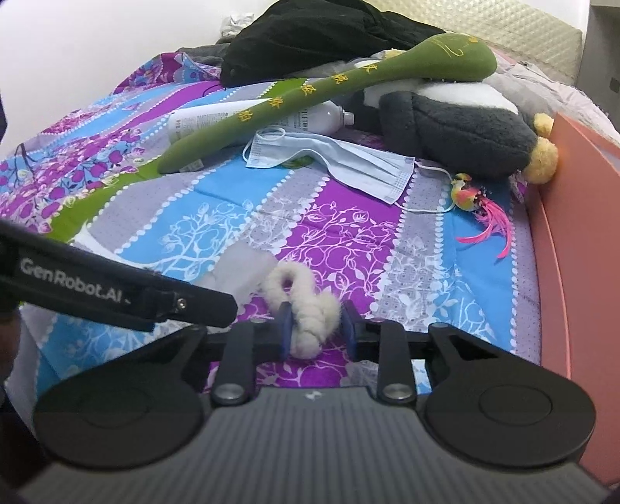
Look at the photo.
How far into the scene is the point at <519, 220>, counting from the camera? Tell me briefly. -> Its depth is about 0.246 m.
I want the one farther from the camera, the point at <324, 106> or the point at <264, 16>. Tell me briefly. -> The point at <264, 16> is farther.
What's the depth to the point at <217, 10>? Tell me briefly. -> It's roughly 1.311 m from the lens.
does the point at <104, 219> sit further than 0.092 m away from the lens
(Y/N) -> Y
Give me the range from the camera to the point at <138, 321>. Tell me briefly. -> Maybe 0.083 m.
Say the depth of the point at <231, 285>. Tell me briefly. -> Roughly 0.164 m from the viewpoint.
